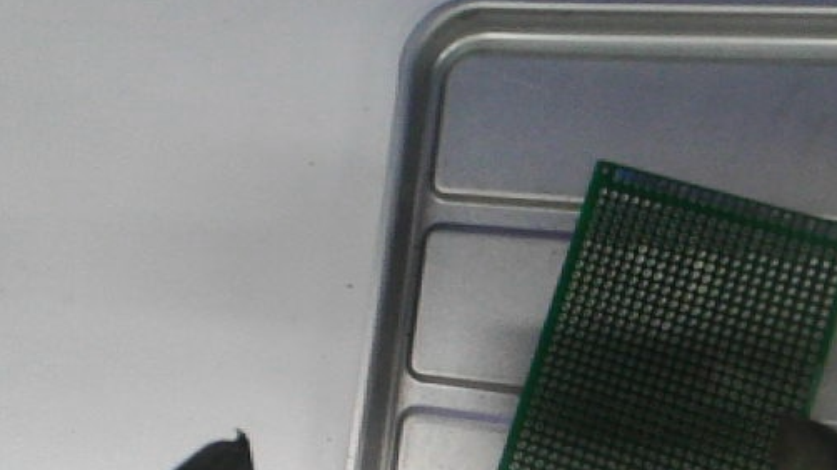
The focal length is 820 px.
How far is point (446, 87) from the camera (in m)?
0.206
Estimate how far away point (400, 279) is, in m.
0.200
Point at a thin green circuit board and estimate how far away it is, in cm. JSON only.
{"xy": [694, 312], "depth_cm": 18.6}
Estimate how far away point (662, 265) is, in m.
0.189
